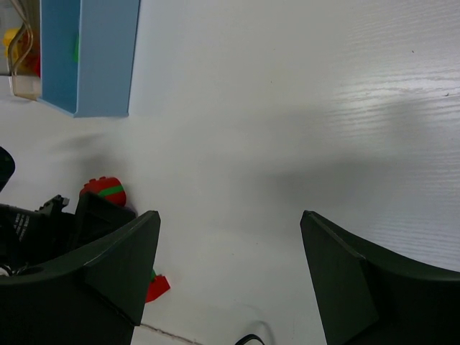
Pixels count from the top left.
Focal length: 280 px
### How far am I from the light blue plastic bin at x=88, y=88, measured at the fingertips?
roughly 25.4 centimeters

